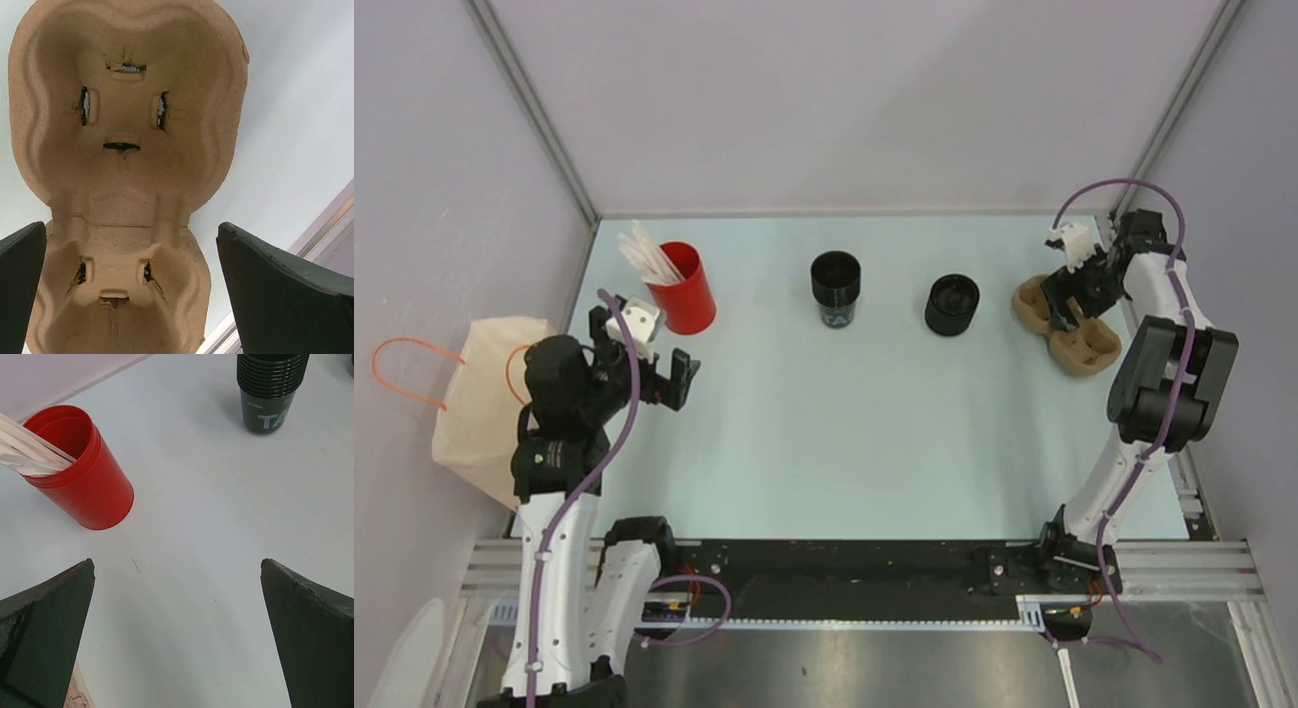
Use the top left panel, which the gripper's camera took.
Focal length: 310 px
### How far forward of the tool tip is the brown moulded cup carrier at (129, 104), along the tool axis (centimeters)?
The brown moulded cup carrier at (129, 104) is 6.8 centimeters ahead.

